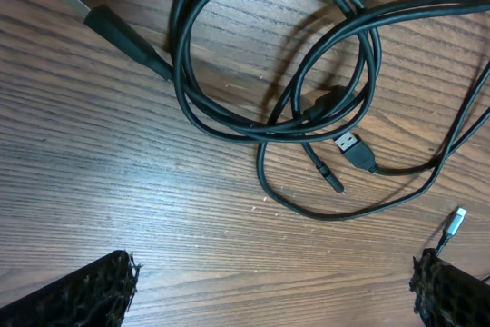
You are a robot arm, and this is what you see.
the USB plug at (x=349, y=145) distance from fingertips = 12.3 centimeters
